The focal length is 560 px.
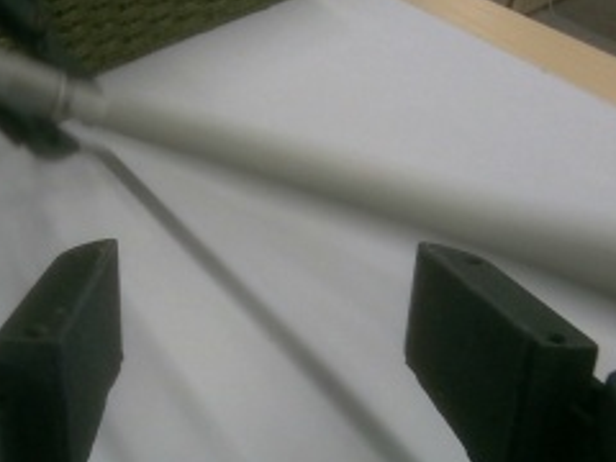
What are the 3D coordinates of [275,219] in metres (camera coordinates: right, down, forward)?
(-0.019, -0.007, 0.322)

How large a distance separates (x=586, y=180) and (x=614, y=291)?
0.269 feet

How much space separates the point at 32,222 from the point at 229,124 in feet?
0.470

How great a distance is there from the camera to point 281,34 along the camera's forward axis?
45.6cm

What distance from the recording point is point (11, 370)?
64mm

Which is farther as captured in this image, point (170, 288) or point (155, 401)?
point (170, 288)

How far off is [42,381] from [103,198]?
0.275 meters

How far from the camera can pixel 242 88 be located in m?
0.405

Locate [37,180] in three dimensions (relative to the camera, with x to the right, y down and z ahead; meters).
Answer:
(-0.169, -0.032, 0.326)

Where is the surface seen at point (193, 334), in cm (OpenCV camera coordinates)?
(-5.6, 5.1, 26.7)

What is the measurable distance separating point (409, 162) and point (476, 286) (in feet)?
0.920

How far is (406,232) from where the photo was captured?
0.322 meters

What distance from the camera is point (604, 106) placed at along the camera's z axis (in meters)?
0.416

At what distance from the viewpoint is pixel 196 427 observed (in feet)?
0.779

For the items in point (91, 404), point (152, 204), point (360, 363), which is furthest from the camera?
point (152, 204)

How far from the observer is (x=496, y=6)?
21.29 inches

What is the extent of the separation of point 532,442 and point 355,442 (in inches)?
6.83

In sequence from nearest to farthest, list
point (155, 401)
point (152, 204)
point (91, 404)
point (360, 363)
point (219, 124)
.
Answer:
point (91, 404)
point (155, 401)
point (360, 363)
point (152, 204)
point (219, 124)

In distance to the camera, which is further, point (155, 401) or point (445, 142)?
point (445, 142)

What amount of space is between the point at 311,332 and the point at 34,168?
0.675 ft

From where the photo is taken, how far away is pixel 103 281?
3.39 inches

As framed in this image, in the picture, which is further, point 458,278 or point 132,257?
point 132,257

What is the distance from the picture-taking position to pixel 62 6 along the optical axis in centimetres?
35.2
